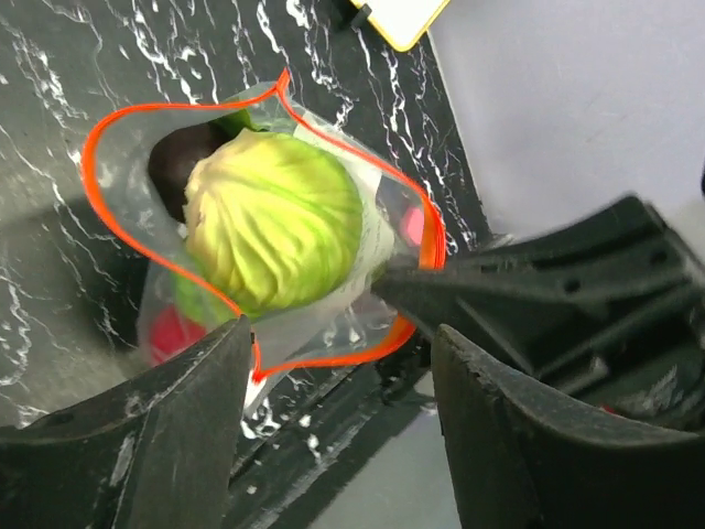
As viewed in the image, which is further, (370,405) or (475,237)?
(475,237)

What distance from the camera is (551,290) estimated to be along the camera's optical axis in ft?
0.631

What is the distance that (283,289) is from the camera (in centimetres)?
22.3

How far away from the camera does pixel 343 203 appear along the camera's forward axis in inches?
8.78

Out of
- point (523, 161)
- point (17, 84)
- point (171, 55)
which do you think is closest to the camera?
point (17, 84)

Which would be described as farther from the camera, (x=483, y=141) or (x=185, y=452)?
(x=483, y=141)

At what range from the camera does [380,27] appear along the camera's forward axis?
610 mm

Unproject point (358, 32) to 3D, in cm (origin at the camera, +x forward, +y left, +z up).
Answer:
(62.3, -0.8, 30.3)

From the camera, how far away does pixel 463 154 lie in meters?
0.777

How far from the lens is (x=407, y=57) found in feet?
2.258

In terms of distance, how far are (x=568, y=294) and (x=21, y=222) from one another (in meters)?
0.400

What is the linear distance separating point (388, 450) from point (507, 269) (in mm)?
512

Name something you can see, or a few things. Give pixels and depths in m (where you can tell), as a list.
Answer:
- red fruit [171, 333]
- pale green cabbage [272, 220]: 0.219 m

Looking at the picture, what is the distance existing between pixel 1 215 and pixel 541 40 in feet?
2.200

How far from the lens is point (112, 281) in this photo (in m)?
0.421

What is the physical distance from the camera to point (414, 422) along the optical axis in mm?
693

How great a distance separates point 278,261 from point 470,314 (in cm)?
9.0

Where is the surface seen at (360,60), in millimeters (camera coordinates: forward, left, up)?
(627, -11, 269)
